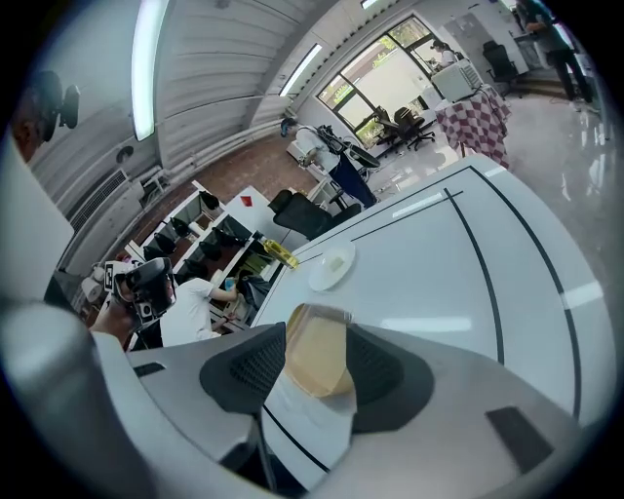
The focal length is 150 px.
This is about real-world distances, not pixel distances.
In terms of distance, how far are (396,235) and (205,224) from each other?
2.454 metres

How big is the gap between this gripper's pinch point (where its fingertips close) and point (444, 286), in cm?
20.0

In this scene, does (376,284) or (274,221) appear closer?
(376,284)

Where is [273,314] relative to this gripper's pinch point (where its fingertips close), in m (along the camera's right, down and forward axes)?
(-0.130, 0.171, 0.385)

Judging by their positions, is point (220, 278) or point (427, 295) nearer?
point (427, 295)

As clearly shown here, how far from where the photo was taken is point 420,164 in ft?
6.354

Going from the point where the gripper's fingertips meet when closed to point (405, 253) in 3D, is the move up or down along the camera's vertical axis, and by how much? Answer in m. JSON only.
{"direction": "up", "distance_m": 0.048}

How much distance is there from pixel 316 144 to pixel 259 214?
115.2cm

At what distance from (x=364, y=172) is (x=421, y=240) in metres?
4.092

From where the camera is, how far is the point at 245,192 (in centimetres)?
186.1

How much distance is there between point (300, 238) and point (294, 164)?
8.135ft

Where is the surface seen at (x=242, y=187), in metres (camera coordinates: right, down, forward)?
(-1.325, -1.205, 2.525)

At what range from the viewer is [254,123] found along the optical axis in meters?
2.802

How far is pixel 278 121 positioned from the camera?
3000 mm

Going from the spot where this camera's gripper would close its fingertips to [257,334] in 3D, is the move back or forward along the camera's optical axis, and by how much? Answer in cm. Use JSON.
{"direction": "back", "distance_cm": 2.2}

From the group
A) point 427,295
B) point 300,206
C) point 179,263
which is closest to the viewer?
point 427,295

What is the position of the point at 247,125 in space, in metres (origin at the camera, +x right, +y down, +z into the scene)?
(-1.430, -2.770, 2.510)

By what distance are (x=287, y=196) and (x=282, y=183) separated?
65.96 inches

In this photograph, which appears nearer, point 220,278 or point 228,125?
point 220,278

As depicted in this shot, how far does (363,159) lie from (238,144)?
256.3cm

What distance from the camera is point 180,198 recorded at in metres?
1.821

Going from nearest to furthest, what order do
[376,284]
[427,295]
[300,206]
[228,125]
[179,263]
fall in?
[427,295] → [376,284] → [179,263] → [300,206] → [228,125]

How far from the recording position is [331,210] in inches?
113.93

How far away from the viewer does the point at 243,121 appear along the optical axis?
2.457 m

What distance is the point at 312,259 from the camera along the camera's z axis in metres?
0.555

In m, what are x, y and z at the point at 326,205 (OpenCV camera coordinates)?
(0.248, -0.824, 2.573)

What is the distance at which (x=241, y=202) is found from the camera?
1799 millimetres
